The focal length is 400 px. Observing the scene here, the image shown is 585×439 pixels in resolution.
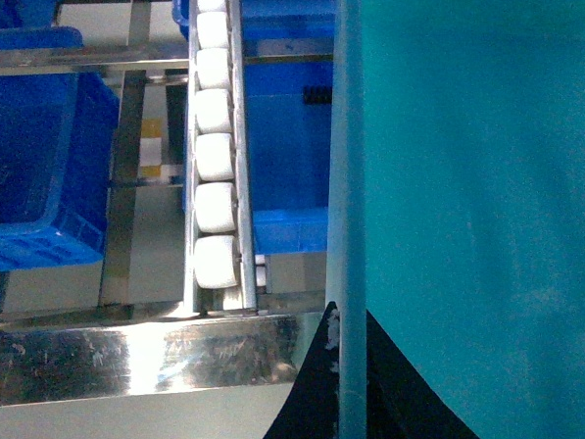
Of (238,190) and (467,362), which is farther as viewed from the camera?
(238,190)

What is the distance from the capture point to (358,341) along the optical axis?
0.08 metres

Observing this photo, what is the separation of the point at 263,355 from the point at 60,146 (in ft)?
1.56

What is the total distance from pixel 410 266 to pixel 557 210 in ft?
0.27

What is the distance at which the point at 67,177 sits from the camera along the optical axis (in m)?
0.55

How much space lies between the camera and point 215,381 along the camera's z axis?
22.3 centimetres

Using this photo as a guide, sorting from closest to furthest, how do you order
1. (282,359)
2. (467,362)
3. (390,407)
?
1. (390,407)
2. (467,362)
3. (282,359)

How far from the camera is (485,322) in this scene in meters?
0.17

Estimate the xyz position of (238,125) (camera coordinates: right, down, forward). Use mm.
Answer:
(-37, -64, 274)

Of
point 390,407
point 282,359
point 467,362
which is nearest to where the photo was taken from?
point 390,407

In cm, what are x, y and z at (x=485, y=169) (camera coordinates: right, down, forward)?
(9.5, -2.5, 19.2)

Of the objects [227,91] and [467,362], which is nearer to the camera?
[467,362]

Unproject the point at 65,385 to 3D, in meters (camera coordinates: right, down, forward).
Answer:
(-0.116, 0.085, 0.205)

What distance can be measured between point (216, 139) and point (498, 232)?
0.17 m

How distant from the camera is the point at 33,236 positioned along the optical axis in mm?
516

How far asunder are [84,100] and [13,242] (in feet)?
0.76

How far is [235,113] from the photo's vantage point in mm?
278

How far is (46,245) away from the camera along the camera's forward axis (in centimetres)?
54.8

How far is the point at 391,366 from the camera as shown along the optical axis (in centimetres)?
7.2

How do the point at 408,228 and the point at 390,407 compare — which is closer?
the point at 390,407

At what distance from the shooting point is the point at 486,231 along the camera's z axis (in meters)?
0.19

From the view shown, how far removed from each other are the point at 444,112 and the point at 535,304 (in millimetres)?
102

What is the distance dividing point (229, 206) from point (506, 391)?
0.17 meters
